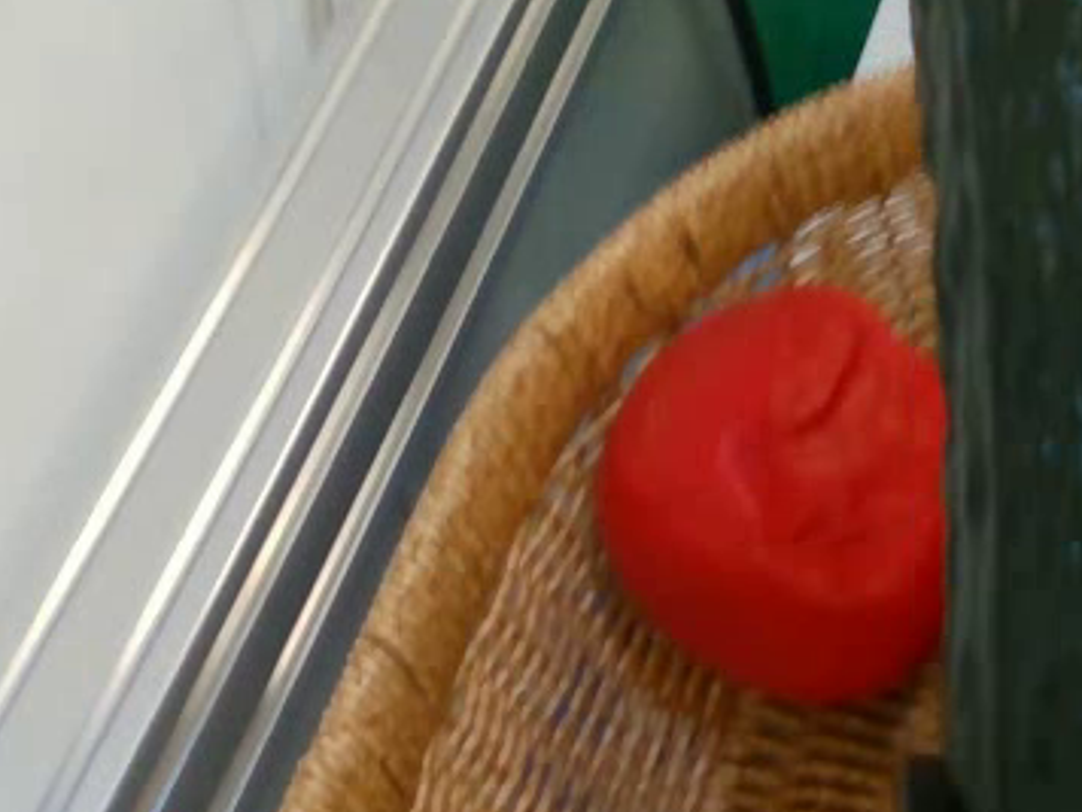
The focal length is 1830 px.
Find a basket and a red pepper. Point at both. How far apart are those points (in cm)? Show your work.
Basket: at (530, 786), depth ≈ 35.4 cm
Red pepper: at (773, 466), depth ≈ 33.1 cm
Gap across the image ≈ 7.7 cm
Depth gap = 35.4 - 33.1 = 2.3 cm
Total distance = √(gap across the image² + depth gap²) = √(7.7² + 2.3²) = 8.0 cm
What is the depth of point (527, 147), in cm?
59.3
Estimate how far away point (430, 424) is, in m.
0.54
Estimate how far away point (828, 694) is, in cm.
35.4
